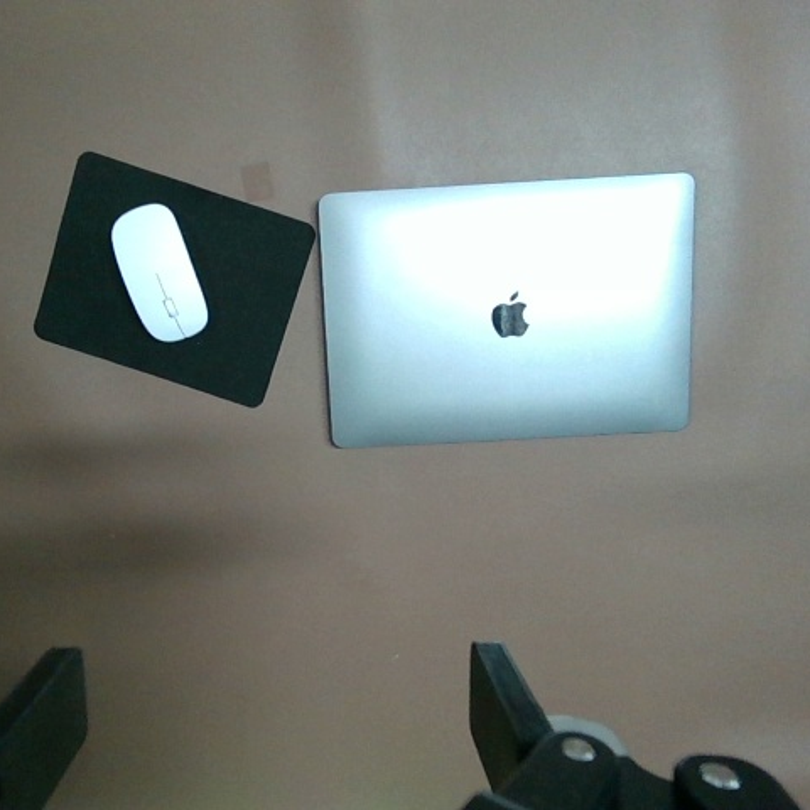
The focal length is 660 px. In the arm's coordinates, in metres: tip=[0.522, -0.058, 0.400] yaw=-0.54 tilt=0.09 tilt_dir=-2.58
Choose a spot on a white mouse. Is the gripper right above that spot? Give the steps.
White mouse: at (145, 237)
Where the gripper would land: (330, 404)
Gap right in the image: about -0.145 m
Gap up in the image: about 0.141 m
Image right, in the arm's axes = (cos(yaw), sin(yaw)) = (cos(-0.54), sin(-0.54)) = (0.858, -0.514)
Image up, in the arm's axes = (-sin(yaw), cos(yaw)) = (0.514, 0.858)
Move = gap right * image right + gap up * image up = -0.145 * (0.858, -0.514) + 0.141 * (0.514, 0.858) = (-0.052, 0.196) m
Target = tip + move = (0.522, -0.058) + (-0.052, 0.196) = (0.470, 0.138) m
Length of the move = sqrt((-0.052)^2 + 0.196^2) = 0.203 m
Lined up (within 0.02 m)? 0.203 >= 0.02, so no
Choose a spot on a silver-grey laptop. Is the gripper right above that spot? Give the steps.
Silver-grey laptop: at (510, 311)
Where the gripper would land: (330, 404)
Gap right in the image: about 0.151 m
Gap up in the image: about 0.077 m
Image right, in the arm's axes = (cos(yaw), sin(yaw)) = (cos(-0.54), sin(-0.54)) = (0.858, -0.514)
Image up, in the arm's axes = (-sin(yaw), cos(yaw)) = (0.514, 0.858)
Move = gap right * image right + gap up * image up = 0.151 * (0.858, -0.514) + 0.077 * (0.514, 0.858) = (0.169, -0.012) m
Target = tip + move = (0.522, -0.058) + (0.169, -0.012) = (0.691, -0.070) m
Length of the move = sqrt(0.169^2 + (-0.012)^2) = 0.169 m
Lined up (within 0.02 m)? 0.169 >= 0.02, so no
